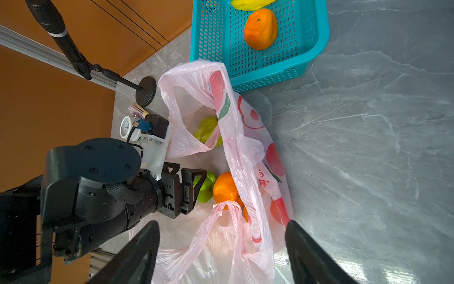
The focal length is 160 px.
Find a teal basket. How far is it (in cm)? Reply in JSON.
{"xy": [210, 39], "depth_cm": 41.2}
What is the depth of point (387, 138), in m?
0.25
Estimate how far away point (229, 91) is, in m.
0.20
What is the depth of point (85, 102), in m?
0.72
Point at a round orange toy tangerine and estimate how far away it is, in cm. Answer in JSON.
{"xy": [260, 28], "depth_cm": 34.3}
